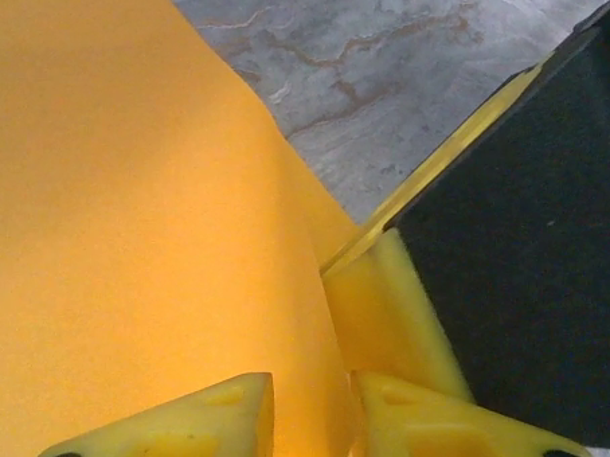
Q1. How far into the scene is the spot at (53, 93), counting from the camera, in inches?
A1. The estimated depth of the spot at (53, 93) from the camera is 4.9 in.

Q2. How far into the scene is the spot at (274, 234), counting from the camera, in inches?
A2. The estimated depth of the spot at (274, 234) from the camera is 5.5 in.

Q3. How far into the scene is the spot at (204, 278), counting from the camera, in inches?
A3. The estimated depth of the spot at (204, 278) from the camera is 5.2 in.

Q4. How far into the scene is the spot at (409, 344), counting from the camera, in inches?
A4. The estimated depth of the spot at (409, 344) from the camera is 3.3 in.

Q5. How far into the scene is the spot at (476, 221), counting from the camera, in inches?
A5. The estimated depth of the spot at (476, 221) from the camera is 2.9 in.

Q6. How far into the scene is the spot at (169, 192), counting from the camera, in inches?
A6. The estimated depth of the spot at (169, 192) from the camera is 5.2 in.

